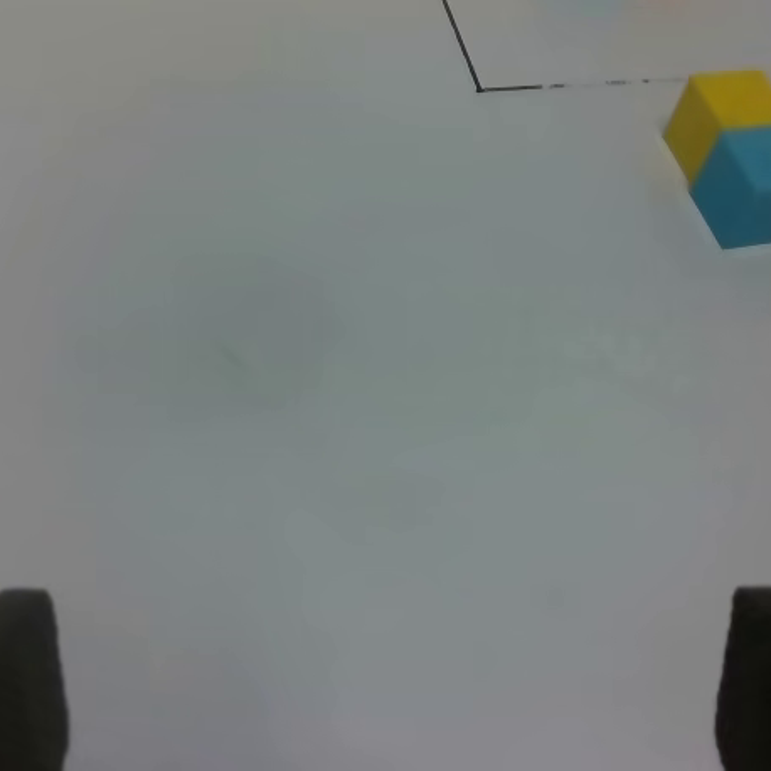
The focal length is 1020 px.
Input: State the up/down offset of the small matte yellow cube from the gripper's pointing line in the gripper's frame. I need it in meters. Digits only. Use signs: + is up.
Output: +0.003
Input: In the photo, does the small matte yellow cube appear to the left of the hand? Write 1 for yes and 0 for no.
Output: 0
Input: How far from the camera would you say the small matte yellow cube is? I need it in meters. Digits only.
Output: 0.485
